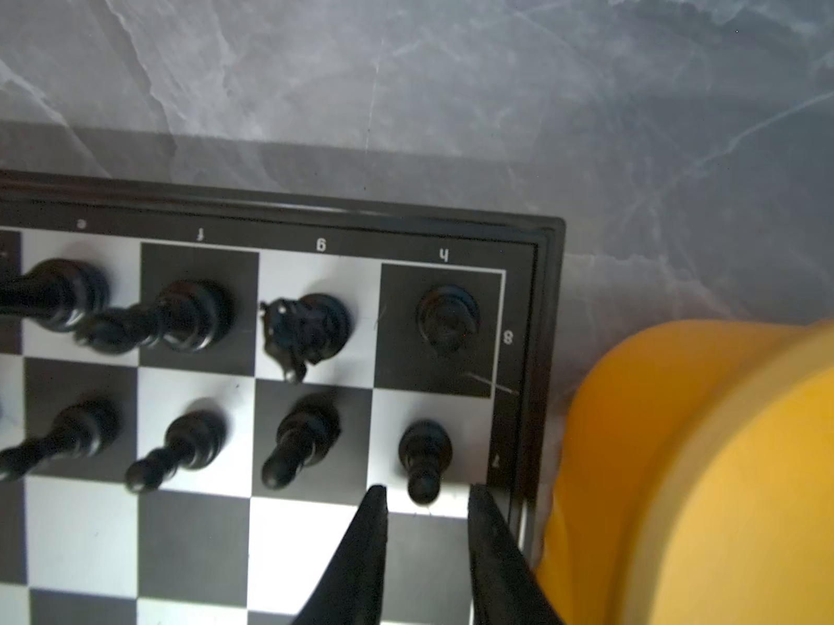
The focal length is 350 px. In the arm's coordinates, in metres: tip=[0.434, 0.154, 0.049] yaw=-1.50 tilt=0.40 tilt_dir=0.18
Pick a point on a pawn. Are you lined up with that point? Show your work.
Pawn: pixel (424, 457)
Where the gripper would land: (426, 447)
Offset right in the image ≈ 0.001 m
Offset up in the image ≈ 0.011 m, after correcting for the viewing angle (in raw pixels, the point is below the landing spot)
Image right, in the arm's axes = (cos(yaw), sin(yaw)) = (cos(-1.50), sin(-1.50)) = (0.071, -0.997)
Image up, in the arm's axes = (-sin(yaw), cos(yaw)) = (0.997, 0.071)
Move = offset right * image right + offset up * image up = 0.001 * (0.071, -0.997) + 0.011 * (0.997, 0.071) = (0.011, 0.000) m
New position = tip + move = (0.434, 0.154) + (0.011, 0.000) = (0.445, 0.154) m
Length of the move = sqrt(0.011^2 + 0.000^2) = 0.011 m
Lined up (within 0.02 m)? 0.011 < 0.02, so yes
